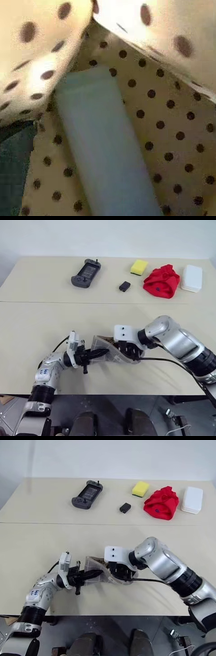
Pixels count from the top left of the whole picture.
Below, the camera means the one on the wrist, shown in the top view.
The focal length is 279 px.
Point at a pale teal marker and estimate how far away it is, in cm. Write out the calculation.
Pixel: (109, 183)
Endpoints: (81, 181), (144, 161)
Size in pixels = √((144 − 81)² + (181 − 161)²) = 66 px
Real size ≈ 2.4 cm
Distance = focal length × real size / size in pixels = 279 × 2.4 / 66 = 10.1 cm
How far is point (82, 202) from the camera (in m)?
0.111
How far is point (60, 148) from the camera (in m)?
0.113
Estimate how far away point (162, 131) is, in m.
0.120
